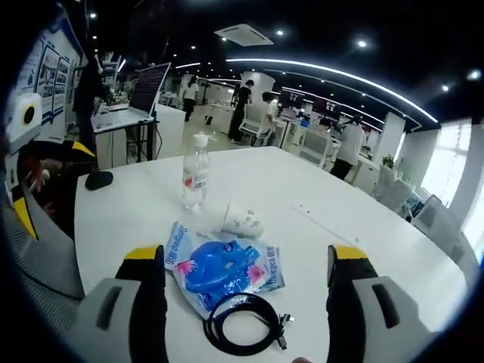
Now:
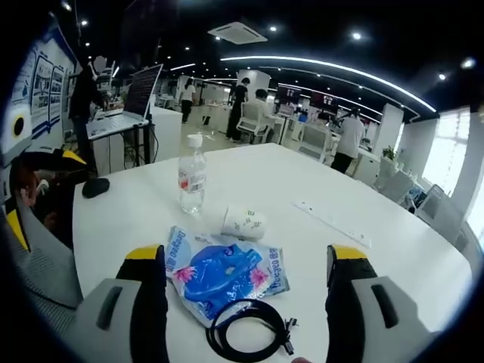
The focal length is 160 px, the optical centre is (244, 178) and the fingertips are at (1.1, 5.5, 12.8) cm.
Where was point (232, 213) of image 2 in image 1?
[233, 211]
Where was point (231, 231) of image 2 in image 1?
[230, 229]
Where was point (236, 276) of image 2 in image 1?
[234, 270]
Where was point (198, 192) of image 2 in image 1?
[200, 190]
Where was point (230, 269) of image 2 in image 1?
[229, 264]
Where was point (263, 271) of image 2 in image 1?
[260, 267]
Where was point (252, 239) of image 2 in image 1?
[251, 237]
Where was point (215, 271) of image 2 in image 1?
[215, 265]
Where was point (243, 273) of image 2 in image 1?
[241, 268]
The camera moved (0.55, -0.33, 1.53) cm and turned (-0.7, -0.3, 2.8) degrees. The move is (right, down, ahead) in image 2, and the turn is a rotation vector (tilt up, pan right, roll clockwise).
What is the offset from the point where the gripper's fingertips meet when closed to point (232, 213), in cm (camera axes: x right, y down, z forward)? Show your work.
In image 1: (233, 211)
Lens distortion: small
With the camera's turn undone = (233, 211) rotated by (0.7, 0.3, -2.8) degrees = (235, 209)
Shift in y = 209 - 213 = -4 px, too small to triangulate
Estimated depth ≈ 29.6 cm
Right of the camera = (x - centre x) × depth / focal length = (232 - 244) × 29.6 / 160 = -2.2 cm
Down from the camera = (y - centre y) × depth / focal length = (213 - 178) × 29.6 / 160 = 6.5 cm
From the fingertips = (right, down, depth) - fingertips = (-2.2, 6.5, 29.6) - (1.1, 5.5, 12.8) = (-3.3, 1.0, 16.8) cm
Between the fingers? no
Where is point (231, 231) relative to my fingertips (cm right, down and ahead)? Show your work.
In image 1: (230, 229)
Lens distortion: small
With the camera's turn undone = (230, 229) rotated by (0.7, 0.3, -2.8) degrees = (233, 227)
Shift in y = 227 - 231 = -4 px, too small to triangulate
Estimated depth ≈ 29.2 cm
Right of the camera ≈ -2.7 cm
Down from the camera ≈ 10.1 cm
From the fingertips = (right, down, depth) - fingertips = (-2.7, 10.1, 29.2) - (1.1, 5.5, 12.8) = (-3.8, 4.6, 16.4) cm
Between the fingers? no
